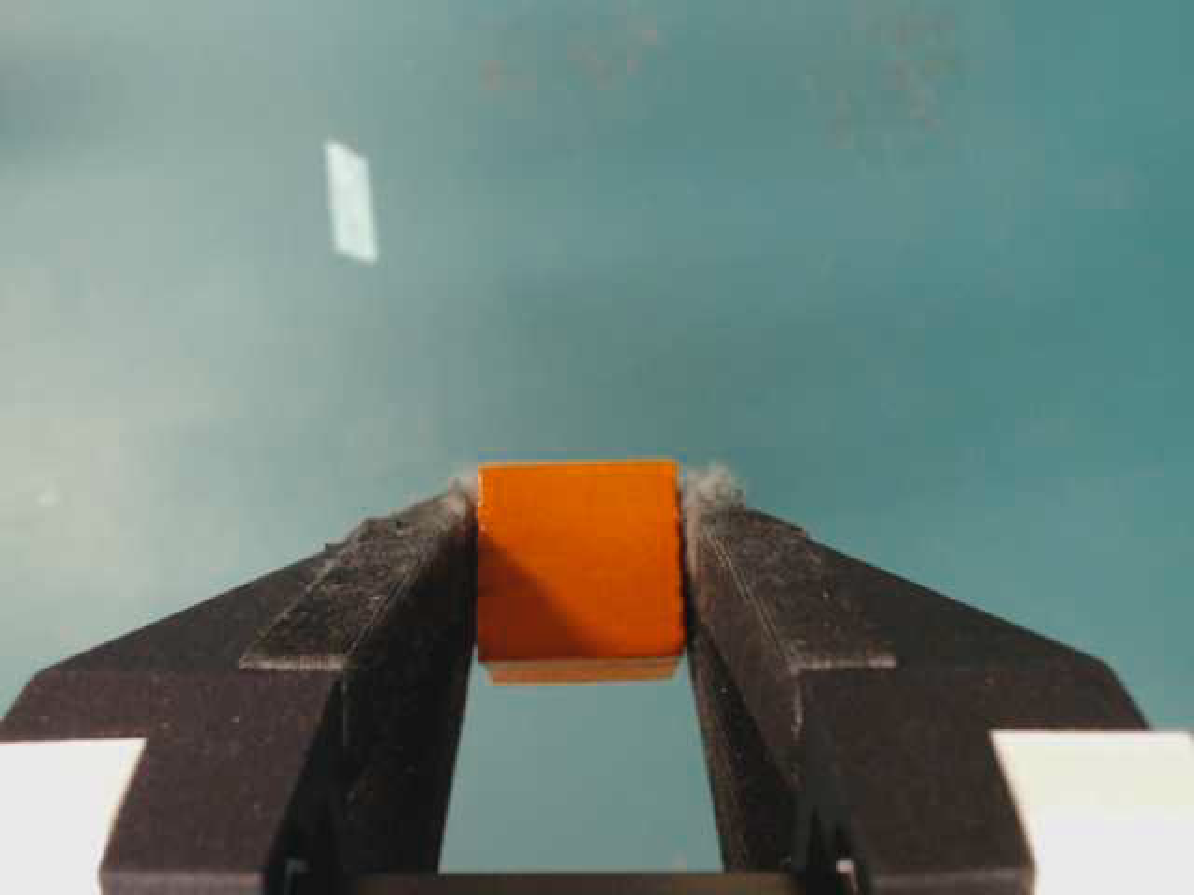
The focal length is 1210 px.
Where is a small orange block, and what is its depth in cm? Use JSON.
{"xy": [579, 539], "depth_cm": 15.5}
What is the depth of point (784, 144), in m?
0.354
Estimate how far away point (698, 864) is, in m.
0.296
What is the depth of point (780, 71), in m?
0.363
